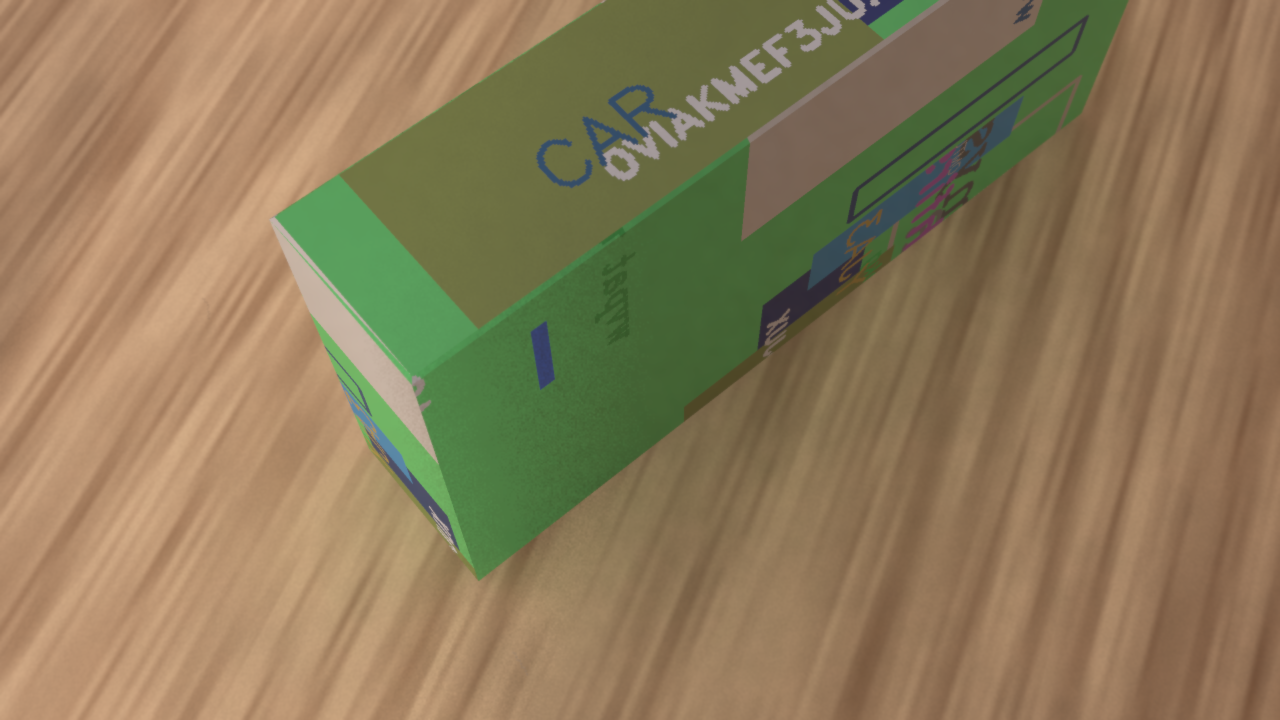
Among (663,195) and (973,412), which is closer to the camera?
(663,195)

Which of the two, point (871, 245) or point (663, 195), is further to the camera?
point (871, 245)

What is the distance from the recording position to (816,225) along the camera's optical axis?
11.84 inches

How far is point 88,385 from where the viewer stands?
339 mm

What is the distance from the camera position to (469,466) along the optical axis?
0.269 meters

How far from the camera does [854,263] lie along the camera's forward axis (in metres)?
0.334

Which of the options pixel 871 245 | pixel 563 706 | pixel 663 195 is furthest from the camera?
pixel 871 245

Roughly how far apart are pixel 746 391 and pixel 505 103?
10.8cm

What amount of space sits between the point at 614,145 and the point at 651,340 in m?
0.048

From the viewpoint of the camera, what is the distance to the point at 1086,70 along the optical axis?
0.348m

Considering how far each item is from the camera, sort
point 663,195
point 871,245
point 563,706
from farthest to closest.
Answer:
point 871,245 → point 563,706 → point 663,195

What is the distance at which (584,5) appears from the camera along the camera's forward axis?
390 millimetres

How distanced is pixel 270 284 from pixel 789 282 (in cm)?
12.6

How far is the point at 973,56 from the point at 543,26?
134mm

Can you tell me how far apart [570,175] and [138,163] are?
0.167m

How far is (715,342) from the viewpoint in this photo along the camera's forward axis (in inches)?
12.18

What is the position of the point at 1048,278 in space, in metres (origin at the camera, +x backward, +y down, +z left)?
(-0.349, -0.019, -0.097)

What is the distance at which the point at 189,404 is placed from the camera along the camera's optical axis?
0.337 m

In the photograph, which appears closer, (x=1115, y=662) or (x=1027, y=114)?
(x=1115, y=662)

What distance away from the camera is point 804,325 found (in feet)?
1.119

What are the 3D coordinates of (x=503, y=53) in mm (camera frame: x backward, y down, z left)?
(-382, -80, 36)

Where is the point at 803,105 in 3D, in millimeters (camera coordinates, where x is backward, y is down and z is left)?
(-255, -44, -29)

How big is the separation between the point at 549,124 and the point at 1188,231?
18.0 cm
